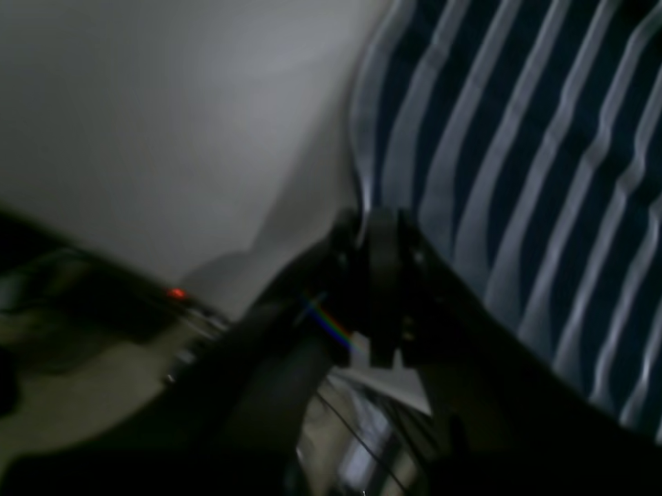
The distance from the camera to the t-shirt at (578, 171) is 7.3 in.
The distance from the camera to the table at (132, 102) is 6.9 in.
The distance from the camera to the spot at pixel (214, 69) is 7.0 in.
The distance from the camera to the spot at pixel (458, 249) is 7.0 in.
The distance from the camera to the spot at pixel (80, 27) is 6.9 in.
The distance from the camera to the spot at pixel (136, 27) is 7.0 in.
